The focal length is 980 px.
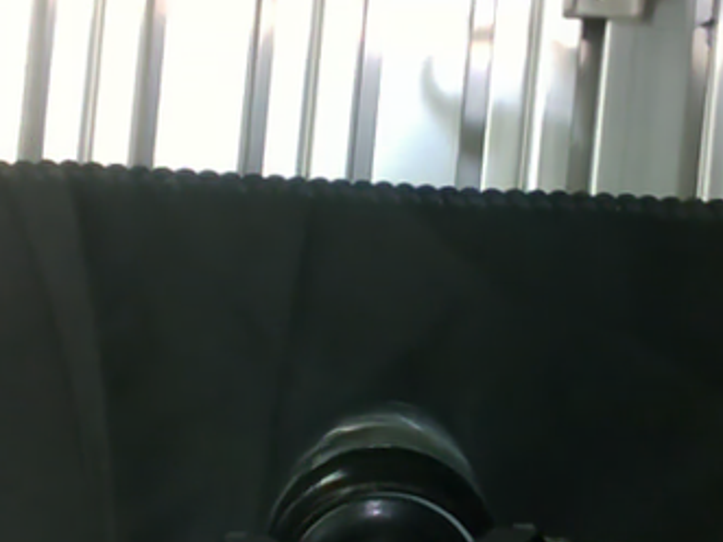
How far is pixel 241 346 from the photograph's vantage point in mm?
357

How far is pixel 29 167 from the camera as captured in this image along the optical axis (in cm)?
36.1

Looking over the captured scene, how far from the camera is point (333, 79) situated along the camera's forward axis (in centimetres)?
35.8

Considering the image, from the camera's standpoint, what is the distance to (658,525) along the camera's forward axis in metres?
0.349

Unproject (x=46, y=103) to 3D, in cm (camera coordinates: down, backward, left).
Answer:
(-6.1, -36.3, 11.4)

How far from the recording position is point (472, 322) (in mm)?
353

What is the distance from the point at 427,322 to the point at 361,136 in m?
0.071

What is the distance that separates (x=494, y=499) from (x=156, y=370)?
0.130 m

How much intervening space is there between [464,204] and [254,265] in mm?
79

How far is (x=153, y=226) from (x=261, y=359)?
0.202ft

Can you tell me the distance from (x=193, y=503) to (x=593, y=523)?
0.143 meters

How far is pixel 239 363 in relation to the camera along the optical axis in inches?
14.05

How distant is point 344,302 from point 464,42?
104mm

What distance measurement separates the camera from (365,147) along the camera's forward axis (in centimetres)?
35.7

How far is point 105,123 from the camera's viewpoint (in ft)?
1.186

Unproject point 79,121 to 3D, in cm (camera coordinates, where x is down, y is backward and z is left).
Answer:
(-5.4, -36.2, 10.2)

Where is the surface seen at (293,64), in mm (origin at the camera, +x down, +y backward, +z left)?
(-75, -359, 24)

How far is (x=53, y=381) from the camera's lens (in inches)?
14.17
